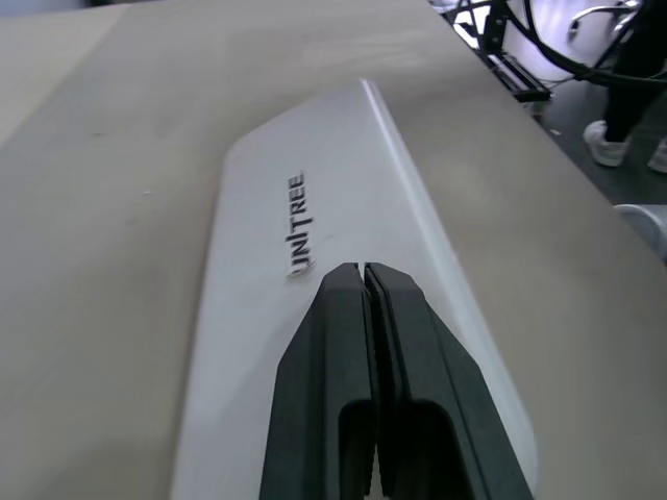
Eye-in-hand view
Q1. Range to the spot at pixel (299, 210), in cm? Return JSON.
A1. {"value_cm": 14.8}

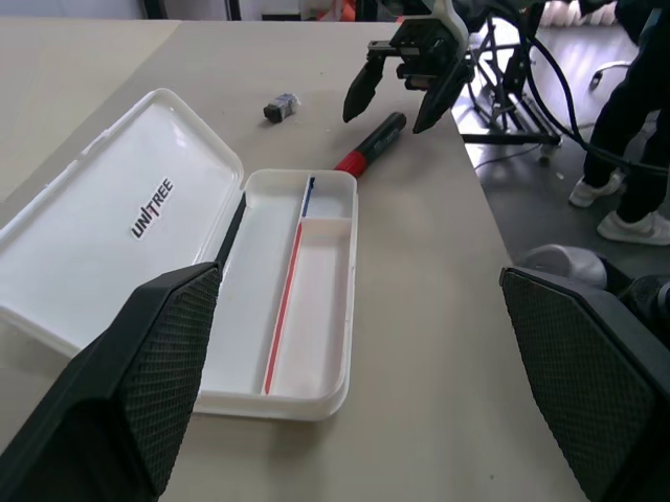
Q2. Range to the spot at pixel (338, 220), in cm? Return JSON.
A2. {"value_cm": 29.6}

